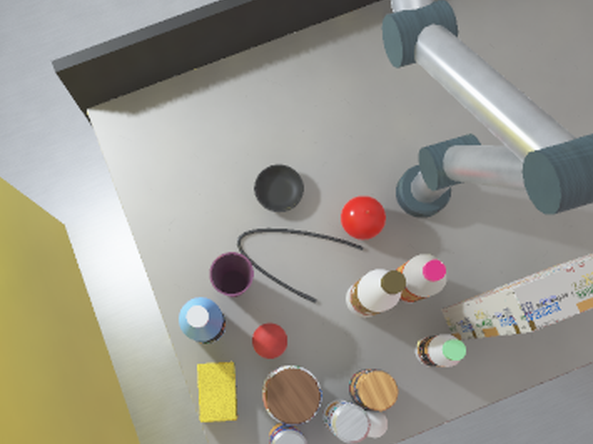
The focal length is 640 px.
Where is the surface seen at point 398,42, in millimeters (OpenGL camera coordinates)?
(122, 217, -792)

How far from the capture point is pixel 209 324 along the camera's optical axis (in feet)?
2.91

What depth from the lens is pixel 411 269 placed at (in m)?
0.95

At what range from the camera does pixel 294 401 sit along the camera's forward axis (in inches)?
35.63

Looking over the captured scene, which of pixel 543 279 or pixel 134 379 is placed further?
pixel 134 379

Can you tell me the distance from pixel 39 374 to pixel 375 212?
0.61 meters

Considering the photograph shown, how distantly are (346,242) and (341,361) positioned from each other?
19.6cm

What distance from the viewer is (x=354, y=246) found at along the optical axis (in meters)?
1.07

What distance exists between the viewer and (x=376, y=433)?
0.98 meters

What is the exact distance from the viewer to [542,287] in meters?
0.79

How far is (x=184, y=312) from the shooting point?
897 millimetres

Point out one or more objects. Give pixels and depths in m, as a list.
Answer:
- cup [231, 274]: 1.051 m
- bottle [202, 321]: 0.859 m
- bowl [278, 187]: 1.090 m
- ball [269, 341]: 0.980 m

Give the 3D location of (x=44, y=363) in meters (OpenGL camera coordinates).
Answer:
(-0.440, -0.247, -1.069)

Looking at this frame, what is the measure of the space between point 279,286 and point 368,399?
23.7cm

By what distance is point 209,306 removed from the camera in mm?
900

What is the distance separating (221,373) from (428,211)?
1.402ft
